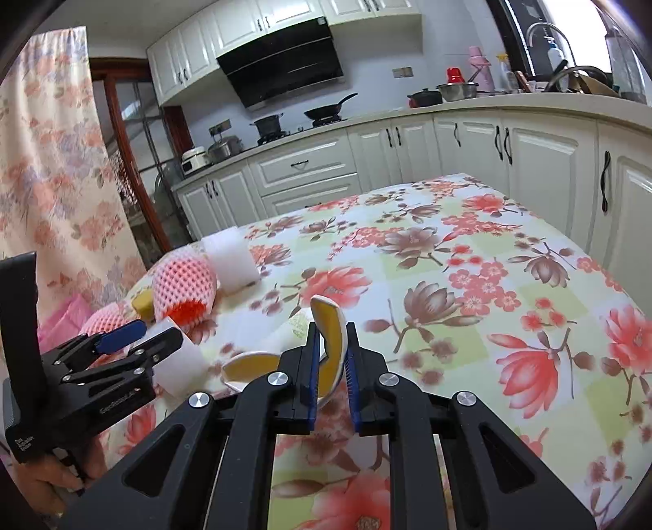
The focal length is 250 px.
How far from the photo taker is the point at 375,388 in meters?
0.074

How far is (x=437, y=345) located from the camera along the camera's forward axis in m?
0.163

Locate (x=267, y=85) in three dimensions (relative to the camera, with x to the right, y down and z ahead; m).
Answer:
(-0.500, -1.517, 1.628)

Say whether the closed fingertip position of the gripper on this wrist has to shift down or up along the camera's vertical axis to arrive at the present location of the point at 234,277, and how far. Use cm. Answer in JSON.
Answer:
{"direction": "up", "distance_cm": 2.7}

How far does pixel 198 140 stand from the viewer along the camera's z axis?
2065 mm

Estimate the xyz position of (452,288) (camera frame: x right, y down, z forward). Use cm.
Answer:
(11.1, 1.7, 20.5)

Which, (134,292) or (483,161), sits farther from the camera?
(483,161)

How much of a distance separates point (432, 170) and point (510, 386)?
66.77 inches

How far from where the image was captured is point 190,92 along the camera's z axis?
5.350 ft

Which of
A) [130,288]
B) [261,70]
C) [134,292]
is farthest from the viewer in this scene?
[261,70]

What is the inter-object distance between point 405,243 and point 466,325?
146 millimetres

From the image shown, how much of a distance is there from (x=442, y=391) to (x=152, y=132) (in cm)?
270.9

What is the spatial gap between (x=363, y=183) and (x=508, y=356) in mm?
1644

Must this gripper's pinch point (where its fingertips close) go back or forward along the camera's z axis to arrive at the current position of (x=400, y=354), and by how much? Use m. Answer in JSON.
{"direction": "forward", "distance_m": 0.038}

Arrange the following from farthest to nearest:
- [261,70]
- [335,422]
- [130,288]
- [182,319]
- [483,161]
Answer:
[261,70] → [483,161] → [130,288] → [182,319] → [335,422]

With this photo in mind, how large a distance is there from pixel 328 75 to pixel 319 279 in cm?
203.2

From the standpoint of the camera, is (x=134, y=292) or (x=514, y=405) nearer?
(x=514, y=405)

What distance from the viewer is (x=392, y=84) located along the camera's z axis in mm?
1640

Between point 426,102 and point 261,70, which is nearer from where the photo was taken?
point 426,102

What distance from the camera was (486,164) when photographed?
81.8cm

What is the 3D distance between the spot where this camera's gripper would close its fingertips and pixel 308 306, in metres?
0.116

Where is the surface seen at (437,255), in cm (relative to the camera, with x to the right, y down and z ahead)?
(11.9, -1.6, 25.4)

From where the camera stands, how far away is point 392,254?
11.04 inches

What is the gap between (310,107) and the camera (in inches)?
72.11

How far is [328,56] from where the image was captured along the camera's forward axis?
1.415 meters

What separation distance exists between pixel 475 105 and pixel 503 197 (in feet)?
2.236

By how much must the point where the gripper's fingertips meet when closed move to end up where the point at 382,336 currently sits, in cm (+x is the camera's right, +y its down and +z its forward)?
(4.1, 1.5, 5.7)
